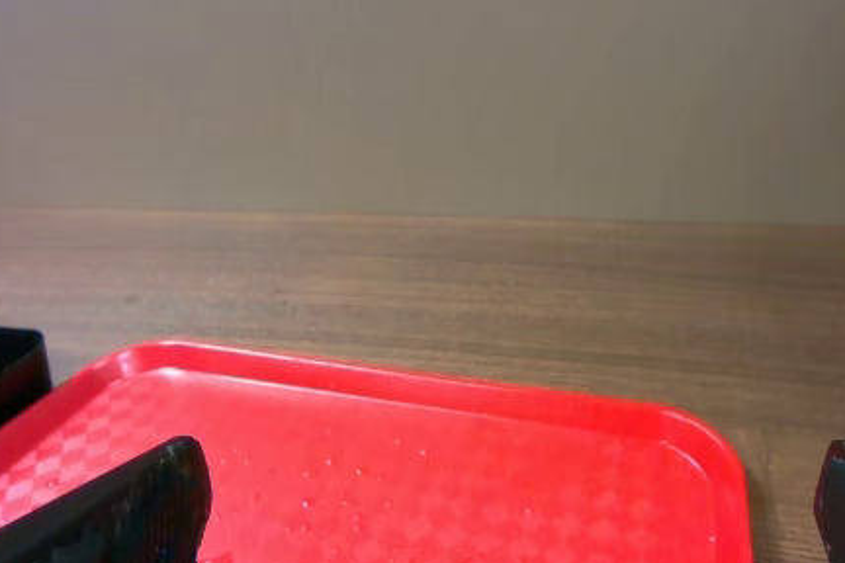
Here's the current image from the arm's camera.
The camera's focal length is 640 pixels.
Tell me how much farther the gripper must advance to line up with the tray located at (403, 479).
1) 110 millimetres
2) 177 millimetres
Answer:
2
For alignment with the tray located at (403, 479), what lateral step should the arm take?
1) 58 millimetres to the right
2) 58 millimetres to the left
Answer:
2
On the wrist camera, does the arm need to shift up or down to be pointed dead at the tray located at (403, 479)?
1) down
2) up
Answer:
1
